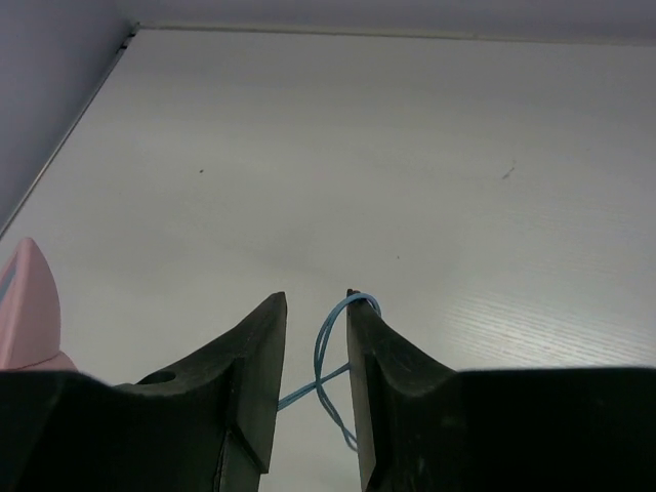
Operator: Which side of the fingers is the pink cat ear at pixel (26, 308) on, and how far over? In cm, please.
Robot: Roughly 10.7 cm to the left for the pink cat ear at pixel (26, 308).
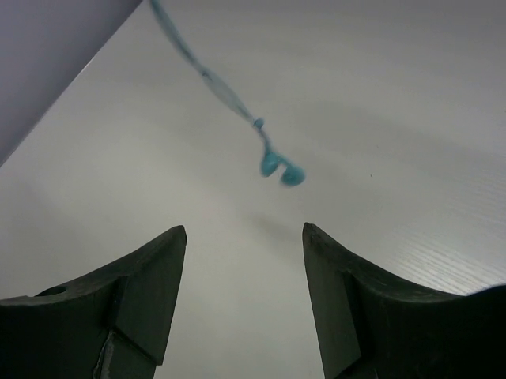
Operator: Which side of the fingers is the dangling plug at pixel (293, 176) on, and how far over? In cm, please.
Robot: Roughly 4.8 cm to the right for the dangling plug at pixel (293, 176).
